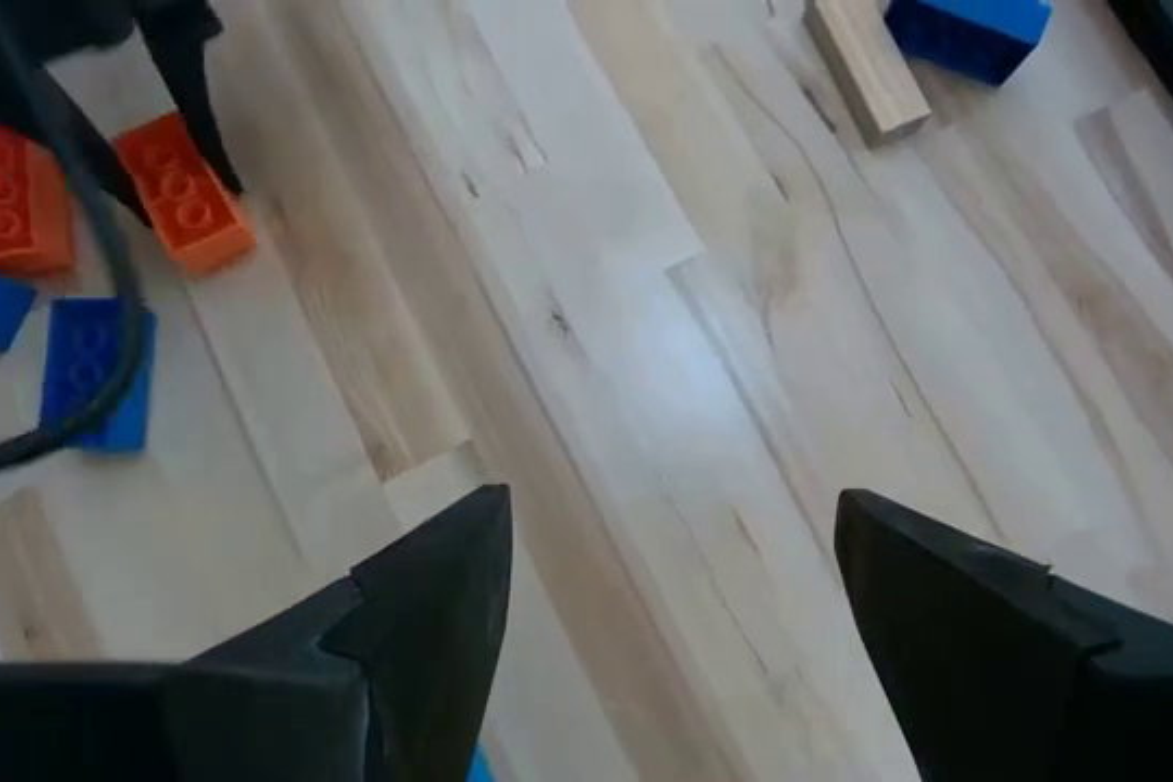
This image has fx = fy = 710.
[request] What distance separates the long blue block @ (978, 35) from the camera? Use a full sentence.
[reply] In camera coordinates, the long blue block @ (978, 35) has a depth of 30.4 centimetres.
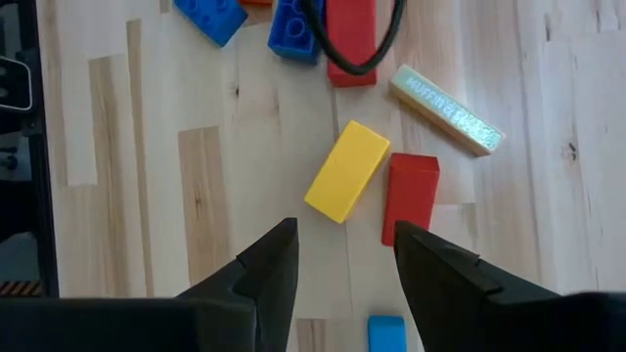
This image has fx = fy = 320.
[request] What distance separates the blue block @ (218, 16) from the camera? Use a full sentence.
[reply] In camera coordinates, the blue block @ (218, 16) has a depth of 22.7 centimetres.
